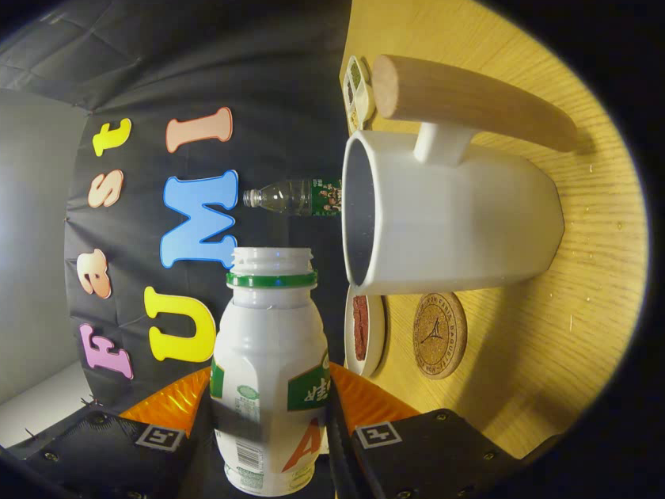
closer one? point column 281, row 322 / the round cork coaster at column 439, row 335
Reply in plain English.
Should be point column 281, row 322.

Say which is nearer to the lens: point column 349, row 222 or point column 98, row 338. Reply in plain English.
Looks like point column 349, row 222.

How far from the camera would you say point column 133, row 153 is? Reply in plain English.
751 mm.

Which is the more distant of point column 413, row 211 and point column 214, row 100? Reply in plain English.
Point column 214, row 100 sits farther back.

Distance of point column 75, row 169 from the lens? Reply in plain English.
737 mm.

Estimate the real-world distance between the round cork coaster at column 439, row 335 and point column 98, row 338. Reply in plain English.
The distance is about 1307 mm.

